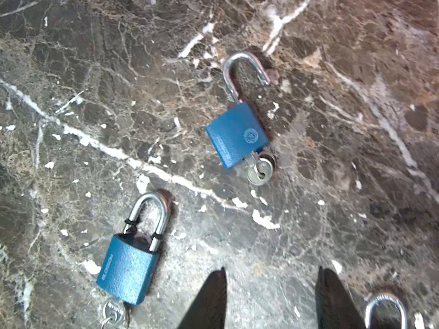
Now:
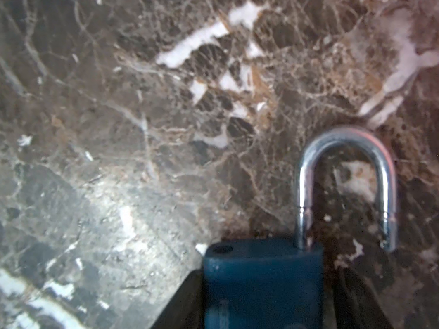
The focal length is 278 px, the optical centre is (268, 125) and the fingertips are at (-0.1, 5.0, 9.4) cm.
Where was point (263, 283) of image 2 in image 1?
[231, 118]
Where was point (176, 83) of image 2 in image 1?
[187, 62]
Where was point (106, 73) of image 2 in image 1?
[160, 67]
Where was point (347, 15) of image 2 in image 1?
[248, 14]
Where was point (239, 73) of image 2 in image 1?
[210, 50]
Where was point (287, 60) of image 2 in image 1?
[229, 39]
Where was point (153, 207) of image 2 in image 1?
[187, 114]
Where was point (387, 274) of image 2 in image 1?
[292, 113]
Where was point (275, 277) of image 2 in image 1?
[235, 115]
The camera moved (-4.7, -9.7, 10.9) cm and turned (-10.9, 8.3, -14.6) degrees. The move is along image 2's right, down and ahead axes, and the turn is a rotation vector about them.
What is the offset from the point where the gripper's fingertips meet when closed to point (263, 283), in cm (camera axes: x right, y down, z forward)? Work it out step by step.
In image 1: (231, 118)
Lens distortion: small
Corrected for the turn = (231, 118) rotated by (10.9, -8.3, 14.6) degrees = (198, 49)
Shift in y = 49 - 283 = -234 px
Pixels from centre = 49 - 125 = -76 px
Depth = (focal length * move down - pixels from centre * move ahead) / shift = (278 * (-9.7) - (-76) * 10.9) / (-234) = (-2696.6 - (-828.4)) / (-234) = -1868.2 / (-234) = 8.0 cm
Right of the camera ≈ -0.1 cm
Down from the camera ≈ 4.2 cm
Offset = (right, down, depth) - fingertips = (-0.1, 4.2, 8.0) - (-0.1, 5.0, 9.4) = (0.0, -0.8, -1.4) cm
Between the fingers? maybe
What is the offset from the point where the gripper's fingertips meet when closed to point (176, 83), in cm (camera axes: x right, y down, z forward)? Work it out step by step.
In image 1: (187, 62)
Lens distortion: small
Corrected for the turn = (187, 62) rotated by (10.9, -8.3, 14.6) degrees = (162, -28)
Shift in y = -28 - 83 = -111 px
Pixels from centre = -28 - 125 = -153 px
Depth = (focal length * move down - pixels from centre * move ahead) / shift = (278 * (-9.7) - (-153) * 10.9) / (-111) = (-2696.6 - (-1667.7)) / (-111) = -1028.9 / (-111) = 9.3 cm
Right of the camera = (x - centre x) * depth / focal length = (176 - 268) * 9.3 / 278 = -3.1 cm
Down from the camera = (y - centre y) * depth / focal length = (83 - 125) * 9.3 / 278 = -1.4 cm
Offset = (right, down, depth) - fingertips = (-3.1, -1.4, 9.3) - (-0.1, 5.0, 9.4) = (-3.0, -6.4, -0.1) cm
Between the fingers? no
